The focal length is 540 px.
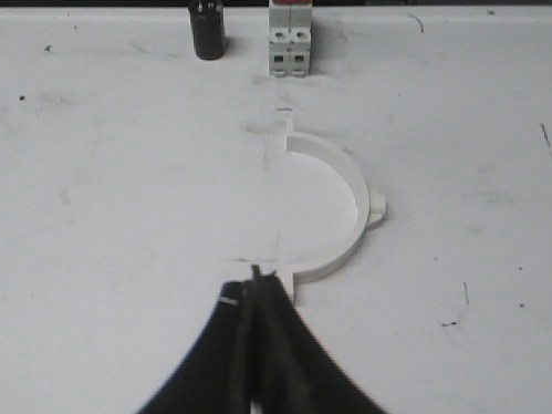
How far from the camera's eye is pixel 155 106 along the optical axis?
46.1 cm

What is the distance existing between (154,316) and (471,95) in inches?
12.38

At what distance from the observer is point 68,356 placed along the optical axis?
1.158 ft

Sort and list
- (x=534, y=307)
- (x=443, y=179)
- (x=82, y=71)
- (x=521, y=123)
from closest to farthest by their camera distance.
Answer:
(x=534, y=307)
(x=443, y=179)
(x=521, y=123)
(x=82, y=71)

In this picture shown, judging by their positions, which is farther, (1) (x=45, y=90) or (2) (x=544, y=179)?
(1) (x=45, y=90)

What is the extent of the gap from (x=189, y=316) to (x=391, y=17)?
0.339 meters

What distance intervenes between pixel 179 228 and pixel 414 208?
0.174 metres

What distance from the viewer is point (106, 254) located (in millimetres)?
391

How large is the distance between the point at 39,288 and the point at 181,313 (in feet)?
0.337

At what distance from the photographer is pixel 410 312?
1.215 feet

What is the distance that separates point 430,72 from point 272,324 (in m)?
0.434

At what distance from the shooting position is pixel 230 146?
0.440m

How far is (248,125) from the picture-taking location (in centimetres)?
45.1

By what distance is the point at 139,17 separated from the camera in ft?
1.711

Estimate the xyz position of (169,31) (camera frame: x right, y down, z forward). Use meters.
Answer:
(-0.102, -0.168, 0.510)

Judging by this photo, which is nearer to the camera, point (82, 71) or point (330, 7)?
point (82, 71)

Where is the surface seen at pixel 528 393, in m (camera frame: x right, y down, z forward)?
(0.150, 0.111, 0.346)

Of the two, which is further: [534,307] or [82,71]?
[82,71]

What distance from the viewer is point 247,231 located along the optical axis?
0.401 meters

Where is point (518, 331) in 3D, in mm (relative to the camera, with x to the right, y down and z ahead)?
(153, 78, 365)

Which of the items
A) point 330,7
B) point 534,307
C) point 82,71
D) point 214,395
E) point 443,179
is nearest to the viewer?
point 214,395

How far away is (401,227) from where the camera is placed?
0.403 metres

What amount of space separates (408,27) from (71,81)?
31.6cm
